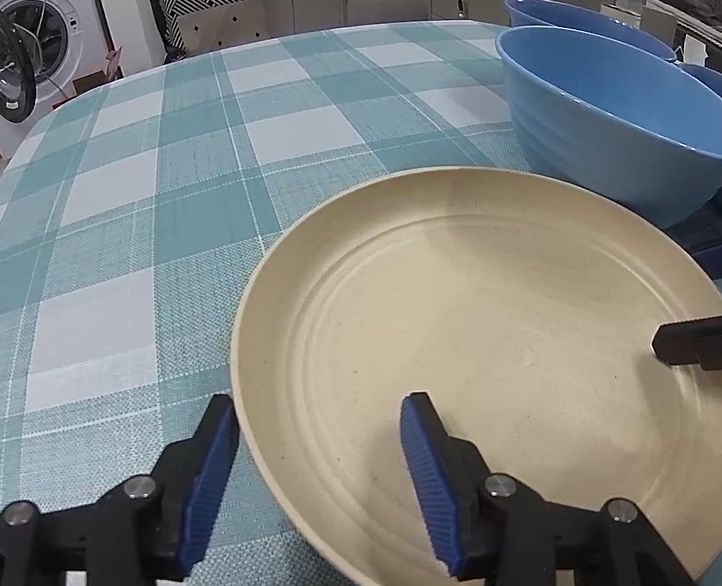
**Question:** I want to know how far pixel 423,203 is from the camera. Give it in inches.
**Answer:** 8.0

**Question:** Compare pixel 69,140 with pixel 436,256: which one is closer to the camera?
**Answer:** pixel 436,256

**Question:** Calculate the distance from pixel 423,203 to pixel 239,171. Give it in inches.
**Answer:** 5.4

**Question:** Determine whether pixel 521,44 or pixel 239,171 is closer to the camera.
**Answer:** pixel 521,44

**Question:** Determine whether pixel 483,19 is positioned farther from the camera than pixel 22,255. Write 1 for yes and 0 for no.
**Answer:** 1

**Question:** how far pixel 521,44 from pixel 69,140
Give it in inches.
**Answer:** 16.1

